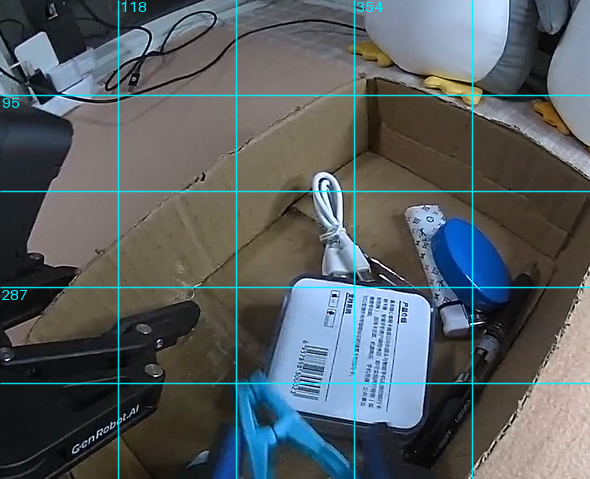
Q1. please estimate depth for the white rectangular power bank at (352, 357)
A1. The distance between the lens and the white rectangular power bank at (352, 357) is 159mm.

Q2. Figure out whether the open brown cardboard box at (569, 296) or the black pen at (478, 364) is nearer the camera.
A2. Of the two, the black pen at (478, 364) and the open brown cardboard box at (569, 296), the one nearest the camera is the open brown cardboard box.

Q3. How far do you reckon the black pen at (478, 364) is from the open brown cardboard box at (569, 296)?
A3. The distance from the black pen at (478, 364) to the open brown cardboard box at (569, 296) is 54mm.

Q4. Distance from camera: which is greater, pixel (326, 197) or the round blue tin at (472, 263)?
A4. Of pixel (326, 197) and the round blue tin at (472, 263), the more remote from the camera is pixel (326, 197).

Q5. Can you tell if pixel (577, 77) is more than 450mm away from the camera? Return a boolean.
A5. False

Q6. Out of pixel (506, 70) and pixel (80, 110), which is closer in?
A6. Of pixel (506, 70) and pixel (80, 110), the one in front from the camera's view is pixel (506, 70).

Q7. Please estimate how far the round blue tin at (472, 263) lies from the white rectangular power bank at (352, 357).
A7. The real-world distance between the round blue tin at (472, 263) and the white rectangular power bank at (352, 357) is approximately 74mm.

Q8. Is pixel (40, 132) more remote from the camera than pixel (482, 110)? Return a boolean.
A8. False

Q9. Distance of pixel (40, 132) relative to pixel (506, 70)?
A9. The distance of pixel (506, 70) from pixel (40, 132) is about 371mm.

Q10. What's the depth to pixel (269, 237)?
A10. Pixel (269, 237) is at a depth of 243mm.

